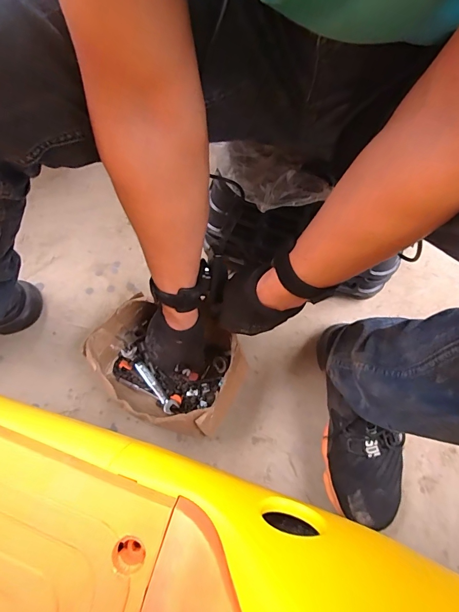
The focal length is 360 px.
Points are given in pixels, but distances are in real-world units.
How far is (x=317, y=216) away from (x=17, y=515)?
0.31 metres

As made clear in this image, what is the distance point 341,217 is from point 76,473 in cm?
25.7

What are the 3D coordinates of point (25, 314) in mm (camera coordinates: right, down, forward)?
(-325, 14, 576)

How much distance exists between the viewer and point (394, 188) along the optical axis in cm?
22.2

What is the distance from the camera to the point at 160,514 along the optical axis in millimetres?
229

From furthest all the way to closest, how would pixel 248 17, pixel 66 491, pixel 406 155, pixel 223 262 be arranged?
1. pixel 223 262
2. pixel 248 17
3. pixel 66 491
4. pixel 406 155

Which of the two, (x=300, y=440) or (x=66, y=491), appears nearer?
(x=66, y=491)

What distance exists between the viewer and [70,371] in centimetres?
57.1

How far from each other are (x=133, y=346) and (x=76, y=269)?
194 millimetres

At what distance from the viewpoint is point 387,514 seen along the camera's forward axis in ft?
1.44

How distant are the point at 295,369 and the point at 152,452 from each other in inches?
12.89

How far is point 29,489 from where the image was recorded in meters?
0.24

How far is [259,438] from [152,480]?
291 millimetres

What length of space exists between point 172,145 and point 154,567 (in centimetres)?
29.0

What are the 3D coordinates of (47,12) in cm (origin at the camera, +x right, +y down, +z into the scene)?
(-11.9, -19.3, 23.7)

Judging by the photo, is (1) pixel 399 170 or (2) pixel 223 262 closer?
(1) pixel 399 170

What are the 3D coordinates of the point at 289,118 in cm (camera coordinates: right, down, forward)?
(6.2, -19.1, 36.8)

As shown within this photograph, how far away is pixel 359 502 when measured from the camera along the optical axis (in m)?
0.44

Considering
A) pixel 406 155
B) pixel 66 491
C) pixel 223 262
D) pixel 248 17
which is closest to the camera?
pixel 406 155

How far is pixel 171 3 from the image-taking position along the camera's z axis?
0.22 metres

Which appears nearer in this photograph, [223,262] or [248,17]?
[248,17]

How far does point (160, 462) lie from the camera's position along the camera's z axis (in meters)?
0.27

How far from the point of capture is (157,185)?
0.991 feet
